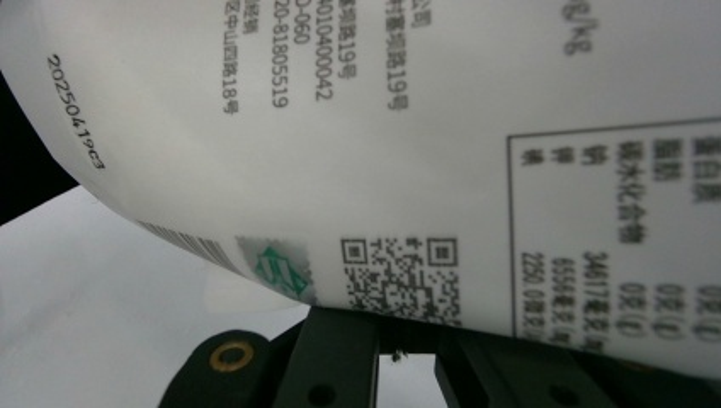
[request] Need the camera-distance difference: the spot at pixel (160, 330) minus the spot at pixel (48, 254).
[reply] -0.065 m
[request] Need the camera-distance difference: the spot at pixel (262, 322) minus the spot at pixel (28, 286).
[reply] -0.052 m
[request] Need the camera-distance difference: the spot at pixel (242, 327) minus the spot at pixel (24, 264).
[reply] -0.069 m
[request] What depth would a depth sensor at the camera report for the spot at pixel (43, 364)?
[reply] 0.185 m
